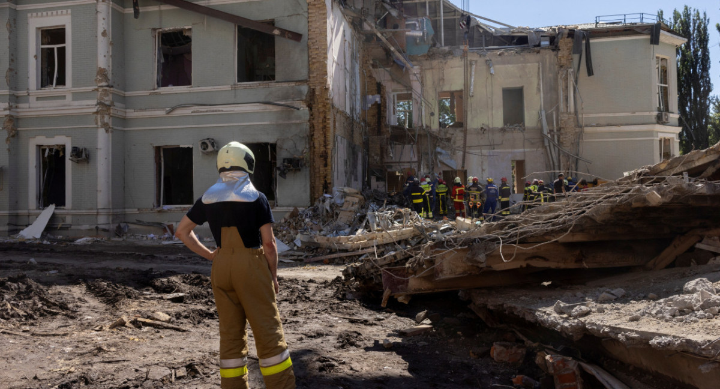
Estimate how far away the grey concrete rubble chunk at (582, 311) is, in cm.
379.7
